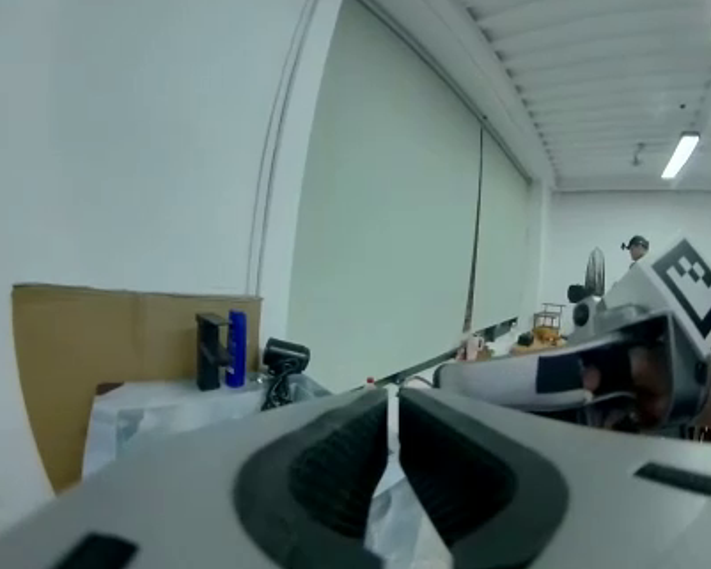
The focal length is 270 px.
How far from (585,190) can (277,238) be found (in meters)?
4.32

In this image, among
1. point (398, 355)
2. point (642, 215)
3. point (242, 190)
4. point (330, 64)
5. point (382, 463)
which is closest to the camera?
point (382, 463)

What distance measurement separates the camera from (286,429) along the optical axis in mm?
79

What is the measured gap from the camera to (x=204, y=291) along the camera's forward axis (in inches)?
26.06

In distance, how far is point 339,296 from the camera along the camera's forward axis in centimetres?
119.4

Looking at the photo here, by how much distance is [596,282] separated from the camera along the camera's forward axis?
156.3 cm

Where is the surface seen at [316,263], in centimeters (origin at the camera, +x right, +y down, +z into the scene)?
(-16.0, -8.6, 109.1)

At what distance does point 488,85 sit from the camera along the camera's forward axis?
62.58 inches

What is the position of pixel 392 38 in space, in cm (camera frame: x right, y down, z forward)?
(17.0, -142.0, 117.0)

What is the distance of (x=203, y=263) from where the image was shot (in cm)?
65.1

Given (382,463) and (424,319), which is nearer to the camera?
(382,463)

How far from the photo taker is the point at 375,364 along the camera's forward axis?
1.42m

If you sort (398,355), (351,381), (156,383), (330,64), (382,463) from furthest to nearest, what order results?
(398,355)
(351,381)
(330,64)
(156,383)
(382,463)

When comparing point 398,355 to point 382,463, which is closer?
point 382,463

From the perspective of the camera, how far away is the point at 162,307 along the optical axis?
570 mm

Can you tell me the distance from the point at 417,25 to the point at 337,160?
3.653 ft

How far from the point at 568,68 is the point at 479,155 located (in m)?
1.08

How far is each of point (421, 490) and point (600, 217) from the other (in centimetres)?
445.1

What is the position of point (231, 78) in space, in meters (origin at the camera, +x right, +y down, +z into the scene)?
(-0.365, -0.558, 0.601)

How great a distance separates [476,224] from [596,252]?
3.352 ft

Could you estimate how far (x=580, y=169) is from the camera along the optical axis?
2.81 meters

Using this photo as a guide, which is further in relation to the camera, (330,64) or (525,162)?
(525,162)

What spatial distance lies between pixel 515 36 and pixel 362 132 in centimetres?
152.1
